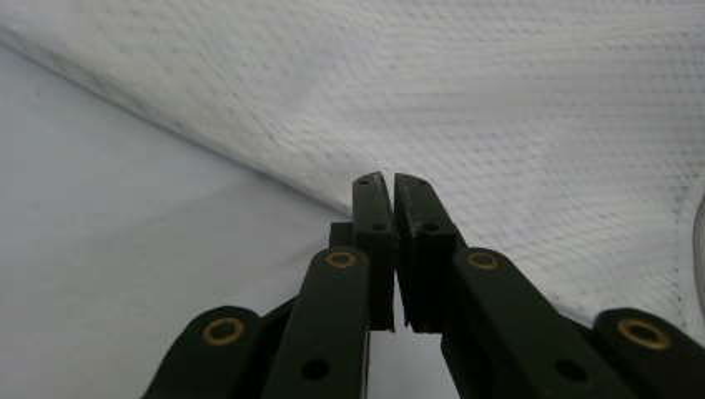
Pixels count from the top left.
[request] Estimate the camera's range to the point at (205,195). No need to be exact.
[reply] Roughly 12cm.
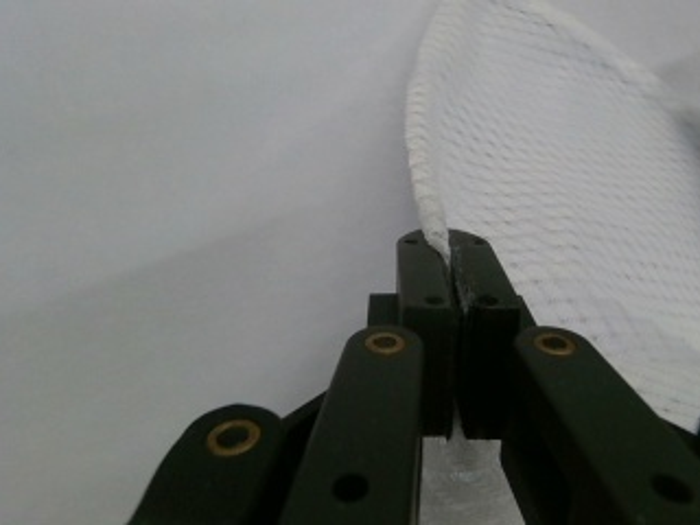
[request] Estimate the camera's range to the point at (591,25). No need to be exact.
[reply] Roughly 23cm.
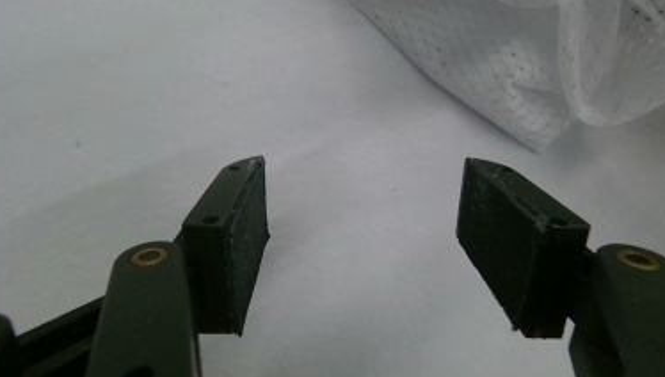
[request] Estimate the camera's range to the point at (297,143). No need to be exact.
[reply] Roughly 16cm.
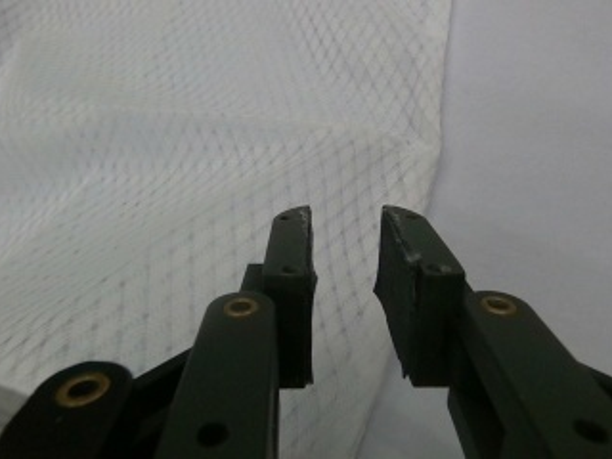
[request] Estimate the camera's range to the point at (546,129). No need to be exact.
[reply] Roughly 15cm.
